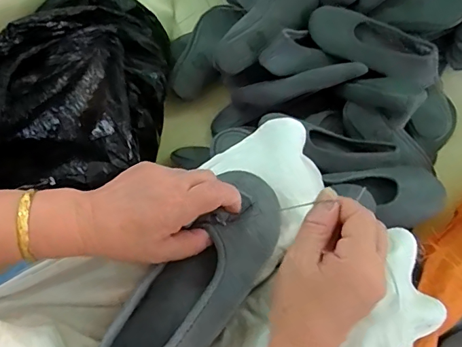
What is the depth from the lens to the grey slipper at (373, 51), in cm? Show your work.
Opposite edges: (308, 20), (438, 70)
Real size across the view ≈ 24.8 cm
Size in pixels = sqrt((438 - 308)^2 + (70 - 20)^2) = 139 px
Focal length ≈ 430 px
Depth = focal length * real size / size in pixels = 430 * 24.8 / 139 = 76.7 cm
